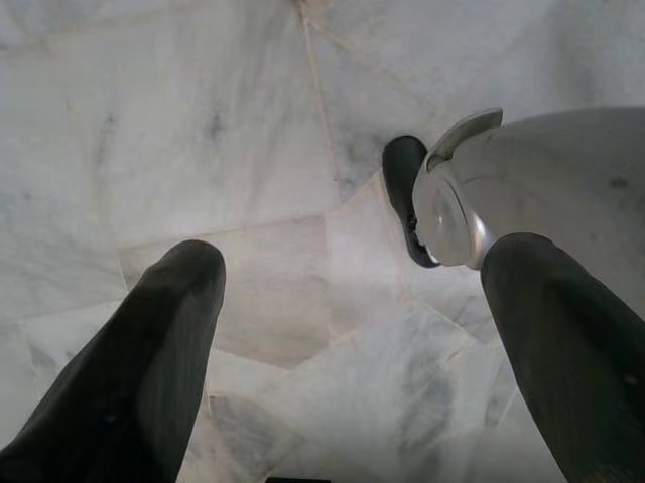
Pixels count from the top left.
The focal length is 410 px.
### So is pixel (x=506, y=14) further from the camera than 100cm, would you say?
nope

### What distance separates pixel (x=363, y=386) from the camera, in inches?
I'd say 26.8in.

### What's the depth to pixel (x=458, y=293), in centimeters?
About 62.6cm.

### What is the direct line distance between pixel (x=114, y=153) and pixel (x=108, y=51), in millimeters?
Estimated: 144mm.

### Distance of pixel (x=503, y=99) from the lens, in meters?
Pixel (x=503, y=99) sits about 0.553m away.

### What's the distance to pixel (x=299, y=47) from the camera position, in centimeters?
Depth: 55.4cm.

